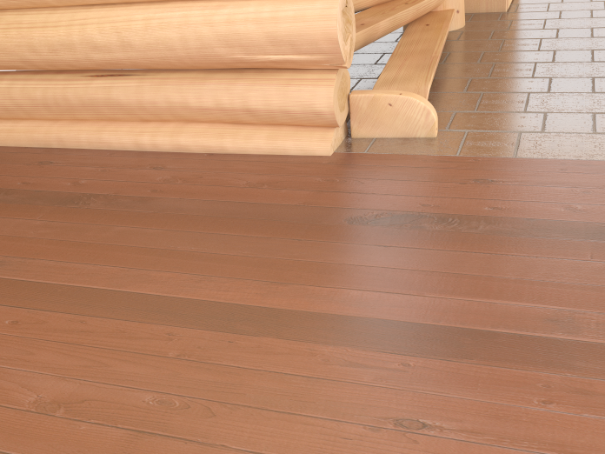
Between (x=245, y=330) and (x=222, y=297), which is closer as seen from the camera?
(x=245, y=330)

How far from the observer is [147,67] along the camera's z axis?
185 inches

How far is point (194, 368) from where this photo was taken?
2633 mm

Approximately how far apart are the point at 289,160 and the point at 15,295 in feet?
5.96

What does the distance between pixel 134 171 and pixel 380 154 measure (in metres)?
1.43

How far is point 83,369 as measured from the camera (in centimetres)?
267

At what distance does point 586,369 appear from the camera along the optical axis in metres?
2.49

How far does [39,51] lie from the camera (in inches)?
189

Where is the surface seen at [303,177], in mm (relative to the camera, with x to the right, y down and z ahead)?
(6, -265, 4183)

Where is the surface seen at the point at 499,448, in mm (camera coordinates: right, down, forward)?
(551, 620, 2184)

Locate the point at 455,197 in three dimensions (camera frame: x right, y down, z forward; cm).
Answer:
(74, -14, 378)

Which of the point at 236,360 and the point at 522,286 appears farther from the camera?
the point at 522,286

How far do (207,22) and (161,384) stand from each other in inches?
97.3

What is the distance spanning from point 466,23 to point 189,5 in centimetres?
384

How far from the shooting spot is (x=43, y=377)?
265cm

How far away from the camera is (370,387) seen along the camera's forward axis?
97.4 inches

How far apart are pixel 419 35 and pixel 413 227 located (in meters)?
3.20

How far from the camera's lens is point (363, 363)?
2595 millimetres

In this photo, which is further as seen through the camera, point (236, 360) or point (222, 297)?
point (222, 297)

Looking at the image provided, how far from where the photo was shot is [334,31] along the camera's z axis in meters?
4.13

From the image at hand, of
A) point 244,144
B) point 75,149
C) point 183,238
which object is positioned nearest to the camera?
point 183,238

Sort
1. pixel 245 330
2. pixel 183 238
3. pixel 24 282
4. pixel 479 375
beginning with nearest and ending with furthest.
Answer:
pixel 479 375
pixel 245 330
pixel 24 282
pixel 183 238

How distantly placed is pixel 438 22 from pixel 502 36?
61 cm
